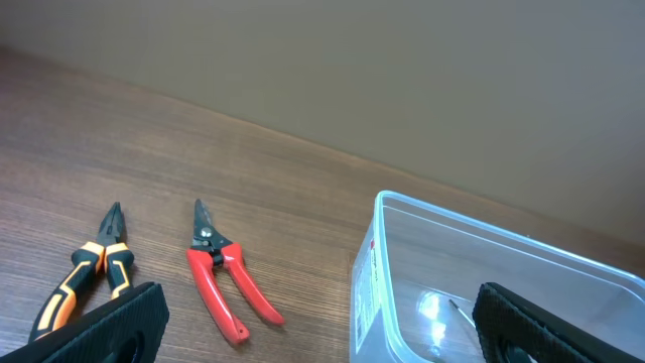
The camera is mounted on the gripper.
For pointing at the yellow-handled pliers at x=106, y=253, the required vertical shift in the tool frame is down.
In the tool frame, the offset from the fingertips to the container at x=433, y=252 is 118 mm right, 149 mm down and 210 mm forward.
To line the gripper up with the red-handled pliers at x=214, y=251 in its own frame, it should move 103 mm left and 122 mm down.
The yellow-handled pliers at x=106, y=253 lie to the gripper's left.
